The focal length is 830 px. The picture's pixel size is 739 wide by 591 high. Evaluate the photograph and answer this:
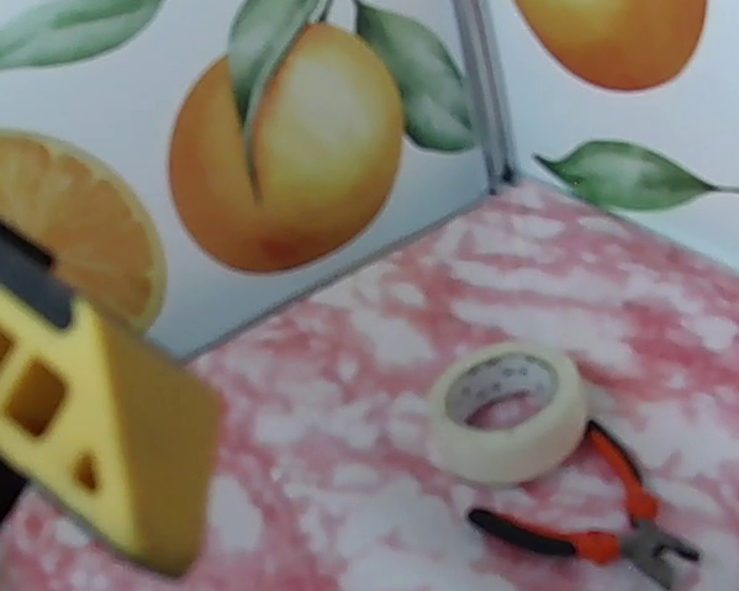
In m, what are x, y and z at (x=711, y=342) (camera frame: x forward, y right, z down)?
(0.641, 0.286, 0.034)

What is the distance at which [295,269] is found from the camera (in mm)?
909

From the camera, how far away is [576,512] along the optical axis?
52.9 centimetres

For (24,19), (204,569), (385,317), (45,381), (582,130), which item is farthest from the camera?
(582,130)

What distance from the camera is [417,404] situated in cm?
65.5

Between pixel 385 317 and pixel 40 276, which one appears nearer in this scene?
pixel 40 276

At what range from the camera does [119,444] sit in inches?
4.22

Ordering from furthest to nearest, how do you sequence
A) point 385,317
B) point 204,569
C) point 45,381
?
point 385,317
point 204,569
point 45,381

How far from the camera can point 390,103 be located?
89.9cm

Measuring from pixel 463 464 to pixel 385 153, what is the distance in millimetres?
454

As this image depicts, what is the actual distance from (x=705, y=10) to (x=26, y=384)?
2.220ft

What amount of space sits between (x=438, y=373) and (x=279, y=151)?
1.015 ft

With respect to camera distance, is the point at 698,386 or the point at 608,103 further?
the point at 608,103

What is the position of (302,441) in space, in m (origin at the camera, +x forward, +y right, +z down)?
(0.647, -0.052, 0.115)

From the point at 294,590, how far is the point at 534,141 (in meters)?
0.607

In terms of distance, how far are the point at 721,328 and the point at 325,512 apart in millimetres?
363

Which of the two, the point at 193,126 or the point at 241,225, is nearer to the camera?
the point at 193,126

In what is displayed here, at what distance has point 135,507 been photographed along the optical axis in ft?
0.341

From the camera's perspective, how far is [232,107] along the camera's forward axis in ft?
2.626

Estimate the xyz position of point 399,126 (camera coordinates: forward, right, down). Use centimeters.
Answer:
(91.5, 3.6, -19.0)

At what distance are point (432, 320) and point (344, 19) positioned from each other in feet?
1.087

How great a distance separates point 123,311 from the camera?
32.22 inches

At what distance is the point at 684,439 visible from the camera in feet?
1.841
